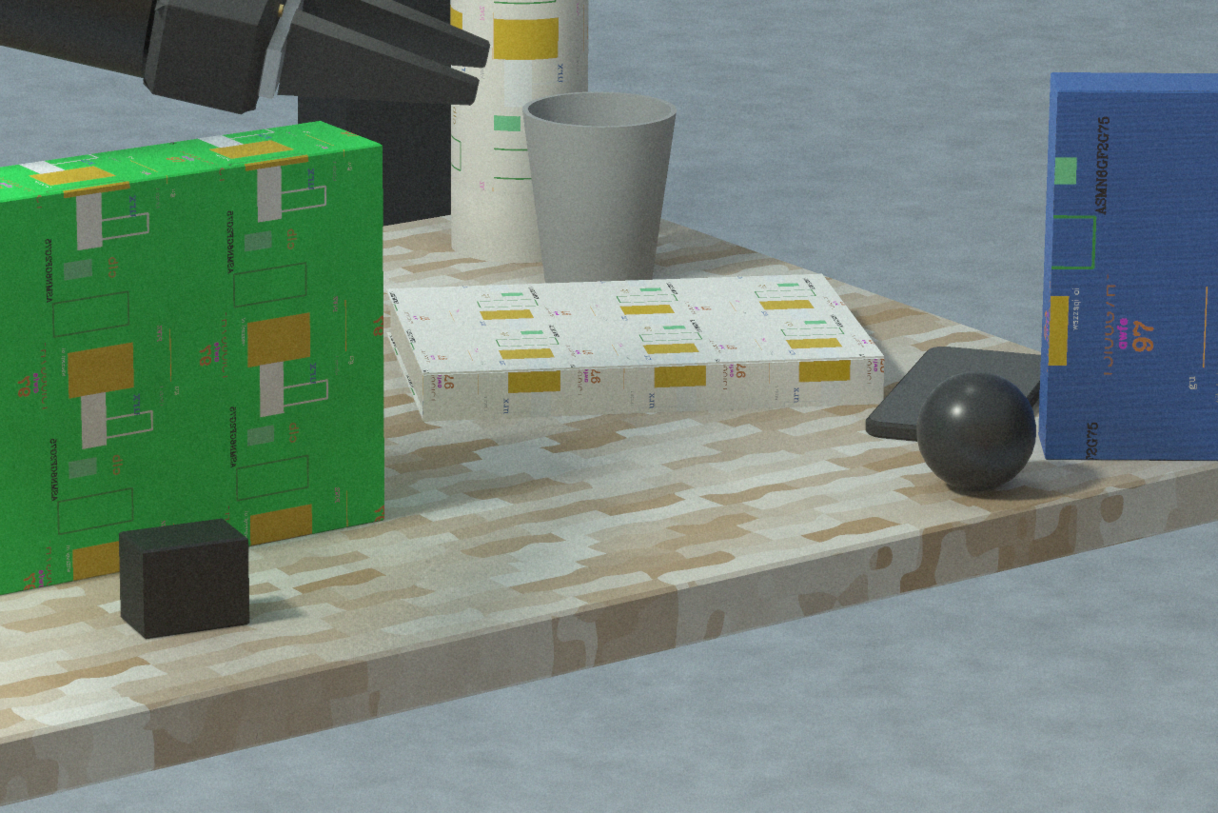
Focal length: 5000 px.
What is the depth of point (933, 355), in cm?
256.6
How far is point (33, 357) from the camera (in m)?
2.196
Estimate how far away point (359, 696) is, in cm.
214.6
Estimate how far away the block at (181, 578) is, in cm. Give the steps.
Actual size ≈ 5.6 cm
Endpoints: (120, 587), (248, 570)
Apparent size = √((248 - 120)² + (587 - 570)²) = 129 px
Depth = focal length × actual size / apparent size = 5000 × 5.6 / 129 = 217.1 cm
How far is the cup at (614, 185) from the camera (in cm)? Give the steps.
Actual size ≈ 7.1 cm
Endpoints: (533, 188), (665, 184)
Apparent size = √((665 - 533)² + (188 - 184)²) = 132 px
Depth = focal length × actual size / apparent size = 5000 × 7.1 / 132 = 268.9 cm
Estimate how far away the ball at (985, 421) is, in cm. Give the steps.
Actual size ≈ 5.6 cm
Endpoints: (934, 473), (1018, 388)
Apparent size = √((1018 - 934)² + (473 - 388)²) = 120 px
Depth = focal length × actual size / apparent size = 5000 × 5.6 / 120 = 233.3 cm
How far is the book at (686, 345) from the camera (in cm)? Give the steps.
Actual size ≈ 24.5 cm
Endpoints: (396, 355), (871, 339)
Apparent size = √((871 - 396)² + (355 - 339)²) = 475 px
Depth = focal length × actual size / apparent size = 5000 × 24.5 / 475 = 257.9 cm
